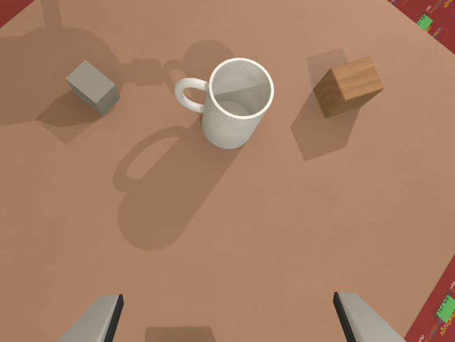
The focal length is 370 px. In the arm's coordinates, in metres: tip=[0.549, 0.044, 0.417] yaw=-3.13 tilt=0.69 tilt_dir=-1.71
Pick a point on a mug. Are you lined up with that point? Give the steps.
Mug: pixel (234, 95)
Where the gripper would land if it went straight down: (191, 266)
Error right in the picture ≈ 0.049 m
Error up in the picture ≈ 0.205 m
Picture right, in the arm's axes = (cos(yaw), sin(yaw)) = (cos(-3.13), sin(-3.13)) = (-1.000, -0.012)
Picture up, in the arm's axes = (-sin(yaw), cos(yaw)) = (0.012, -1.000)
Move = error right * picture right + error up * picture up = 0.049 * (-1.000, -0.012) + 0.205 * (0.012, -1.000) = (-0.047, -0.206) m
Goal = tip + move = (0.549, 0.044) + (-0.047, -0.206) = (0.502, -0.162) m
Length of the move = sqrt((-0.047)^2 + (-0.206)^2) = 0.211 m
Lined up (within 0.02 m)? 0.211 >= 0.02, so no
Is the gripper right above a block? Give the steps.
Block: pixel (93, 87)
Where the gripper would land if it went straight down: (191, 266)
Error right in the picture ≈ -0.115 m
Error up in the picture ≈ 0.199 m
Picture right, in the arm's axes = (cos(yaw), sin(yaw)) = (cos(-3.13), sin(-3.13)) = (-1.000, -0.012)
Picture up, in the arm's axes = (-sin(yaw), cos(yaw)) = (0.012, -1.000)
Move = error right * picture right + error up * picture up = -0.115 * (-1.000, -0.012) + 0.199 * (0.012, -1.000) = (0.117, -0.198) m
Goal = tip + move = (0.549, 0.044) + (0.117, -0.198) = (0.666, -0.154) m
Length of the move = sqrt(0.117^2 + (-0.198)^2) = 0.230 m
Lined up (within 0.02 m)? 0.230 >= 0.02, so no
